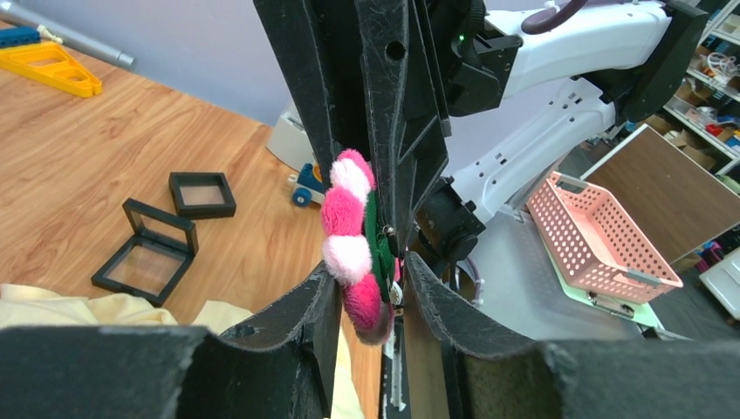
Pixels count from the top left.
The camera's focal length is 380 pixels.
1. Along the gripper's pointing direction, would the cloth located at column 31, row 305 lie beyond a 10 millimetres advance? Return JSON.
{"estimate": true}
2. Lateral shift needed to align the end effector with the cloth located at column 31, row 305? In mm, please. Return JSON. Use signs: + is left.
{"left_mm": 229}
